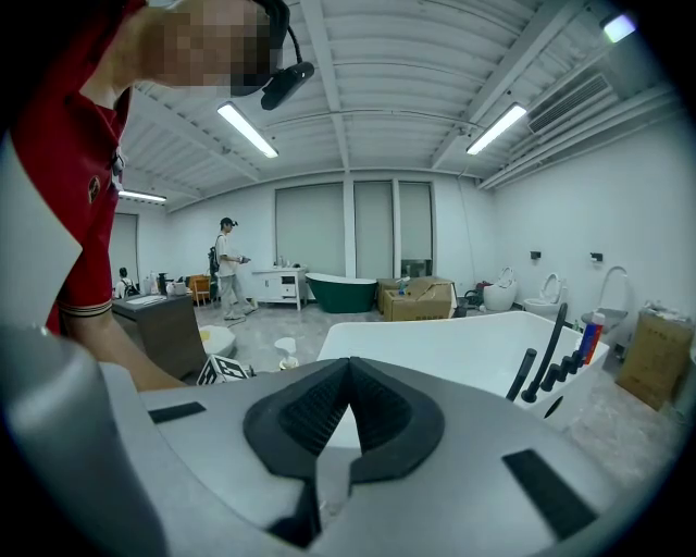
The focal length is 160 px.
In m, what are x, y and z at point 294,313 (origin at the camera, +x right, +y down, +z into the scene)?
(-0.976, 0.684, 2.851)

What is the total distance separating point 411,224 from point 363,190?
1.27 meters

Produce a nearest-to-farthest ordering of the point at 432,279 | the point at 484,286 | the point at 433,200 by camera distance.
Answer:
the point at 432,279 < the point at 484,286 < the point at 433,200

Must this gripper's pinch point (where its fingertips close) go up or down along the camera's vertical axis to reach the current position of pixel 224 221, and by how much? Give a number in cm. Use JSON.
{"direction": "up", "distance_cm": 100.3}

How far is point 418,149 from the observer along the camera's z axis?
2.50 meters

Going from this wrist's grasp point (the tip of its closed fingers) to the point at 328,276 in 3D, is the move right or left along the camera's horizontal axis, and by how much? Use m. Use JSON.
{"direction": "left", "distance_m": 0.361}

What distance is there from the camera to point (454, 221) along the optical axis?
3083 mm

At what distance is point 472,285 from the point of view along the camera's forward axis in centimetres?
315.4

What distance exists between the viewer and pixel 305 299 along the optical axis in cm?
331.4

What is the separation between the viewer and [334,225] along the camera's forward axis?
344.5 cm

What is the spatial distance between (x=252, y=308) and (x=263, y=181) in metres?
2.73

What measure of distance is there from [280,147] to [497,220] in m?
4.82

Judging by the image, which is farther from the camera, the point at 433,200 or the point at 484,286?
the point at 433,200

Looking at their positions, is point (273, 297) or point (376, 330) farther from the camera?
point (273, 297)

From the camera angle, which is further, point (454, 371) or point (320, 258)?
point (320, 258)

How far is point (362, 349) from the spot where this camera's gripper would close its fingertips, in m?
0.71

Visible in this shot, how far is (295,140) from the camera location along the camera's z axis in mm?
2224

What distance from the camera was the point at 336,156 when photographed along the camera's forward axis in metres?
2.80

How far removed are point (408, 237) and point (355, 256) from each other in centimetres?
123.1

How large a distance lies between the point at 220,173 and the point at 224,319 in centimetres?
309.4

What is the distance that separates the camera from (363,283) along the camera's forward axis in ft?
9.18

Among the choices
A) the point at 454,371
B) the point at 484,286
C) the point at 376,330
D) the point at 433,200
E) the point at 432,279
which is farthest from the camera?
the point at 433,200

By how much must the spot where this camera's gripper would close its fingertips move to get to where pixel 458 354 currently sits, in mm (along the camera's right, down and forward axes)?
(586, 357, 614)

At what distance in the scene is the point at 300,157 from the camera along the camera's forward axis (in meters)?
2.73

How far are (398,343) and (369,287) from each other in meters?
2.03

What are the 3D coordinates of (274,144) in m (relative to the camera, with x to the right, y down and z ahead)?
(-1.254, -2.254, 2.219)

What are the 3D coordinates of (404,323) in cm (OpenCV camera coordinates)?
(35.8, 30.5, 99.9)
